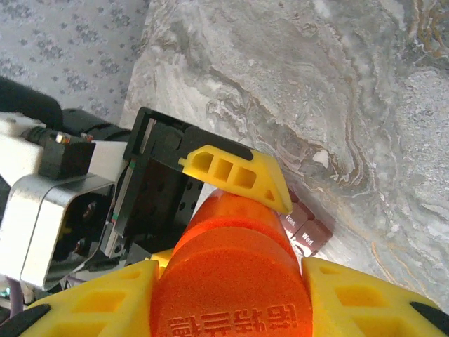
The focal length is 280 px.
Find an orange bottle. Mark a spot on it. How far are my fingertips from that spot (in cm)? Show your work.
Where the fingertips would meet: at (228, 272), depth ≈ 9.3 cm
Orange bottle: at (229, 282), depth ≈ 7.5 cm
Ahead = object depth − fingertip depth = 7.5 − 9.3 = -1.8 cm
Right of the fingertips ≈ 0.0 cm
Down from the fingertips ≈ -0.4 cm
Distance = √(ahead² + right² + down²) = √((-1.8)² + 0.0² + (-0.4)²) = 1.8 cm
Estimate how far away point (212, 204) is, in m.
0.127
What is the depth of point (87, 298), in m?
0.070
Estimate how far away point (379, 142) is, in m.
0.281
